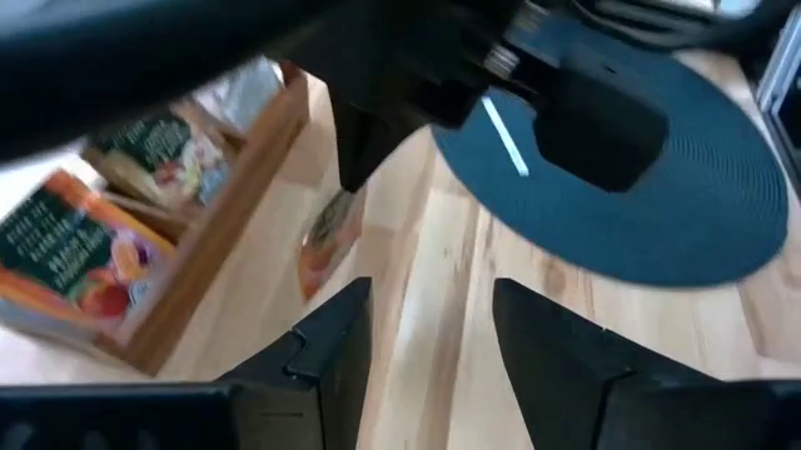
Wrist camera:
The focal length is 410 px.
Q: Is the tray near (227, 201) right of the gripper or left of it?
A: left
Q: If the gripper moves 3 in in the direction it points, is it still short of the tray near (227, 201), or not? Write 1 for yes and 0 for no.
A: 1
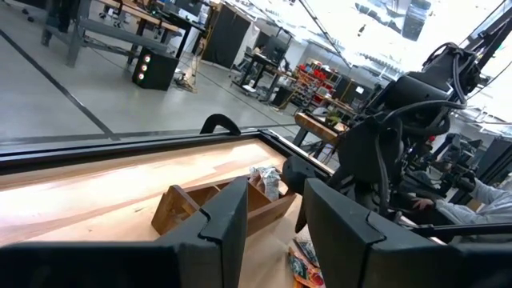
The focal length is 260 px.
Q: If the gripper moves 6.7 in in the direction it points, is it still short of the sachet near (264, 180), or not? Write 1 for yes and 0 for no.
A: 1
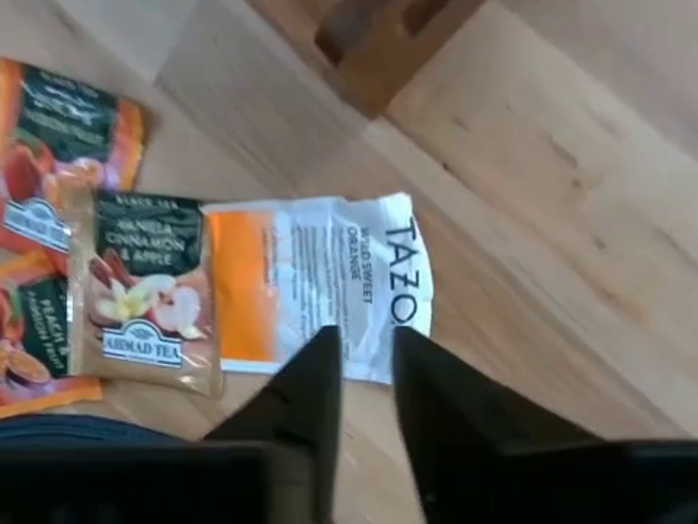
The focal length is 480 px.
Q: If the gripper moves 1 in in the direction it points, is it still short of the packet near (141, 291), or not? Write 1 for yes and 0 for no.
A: 1
